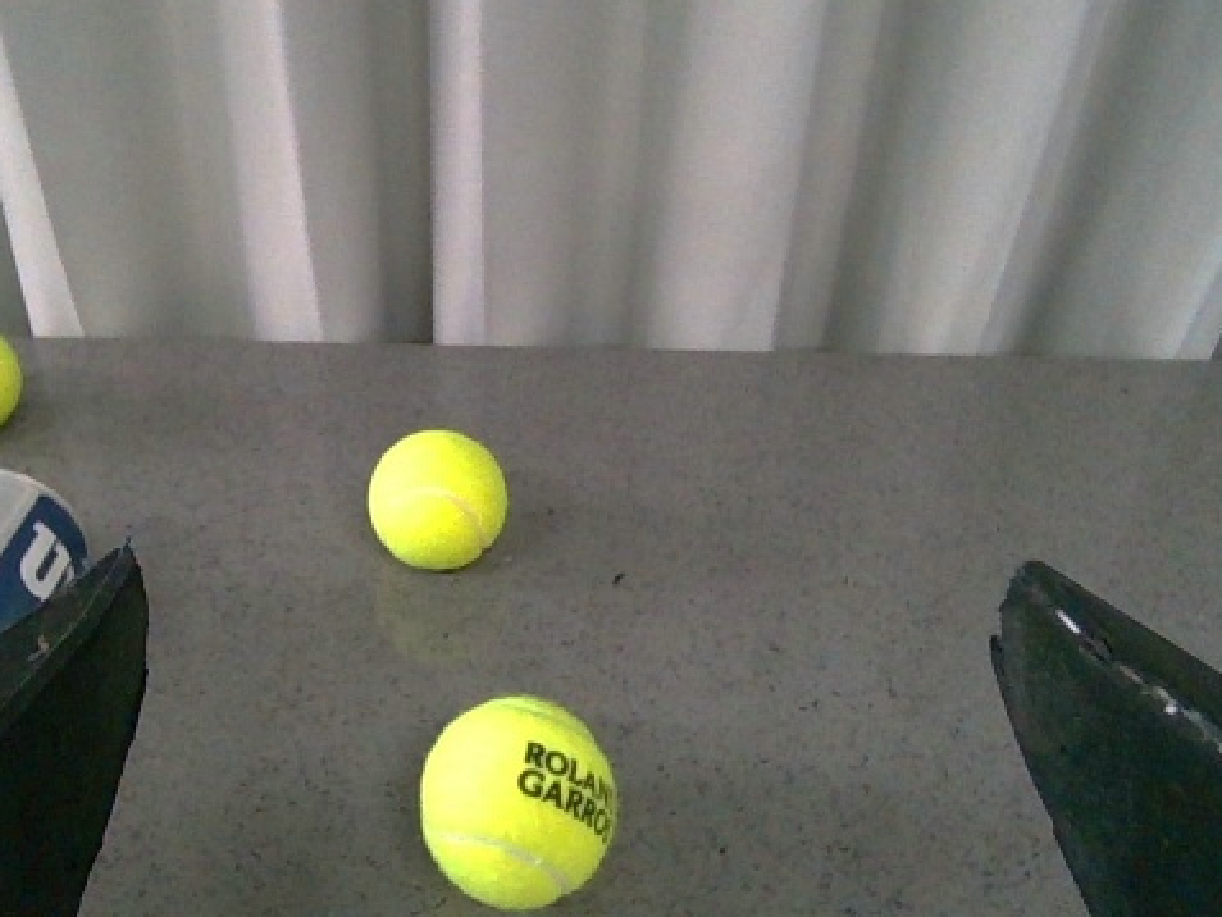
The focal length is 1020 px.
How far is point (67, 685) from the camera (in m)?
0.083
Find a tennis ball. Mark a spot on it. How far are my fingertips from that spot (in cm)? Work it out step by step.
Where the fingertips would meet: at (552, 584), depth: about 10.0 cm
Tennis ball: at (518, 803), depth: about 32.8 cm
Ahead = object depth - fingertip depth = 32.8 - 10.0 = 22.8 cm
Right of the fingertips: about 0.7 cm
Down from the fingertips: about 12.2 cm
Straight-line distance = sqrt(ahead^2 + right^2 + down^2) = sqrt(22.8^2 + 0.7^2 + 12.2^2) = 25.9 cm
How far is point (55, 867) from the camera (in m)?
0.083
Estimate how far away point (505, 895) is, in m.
0.331
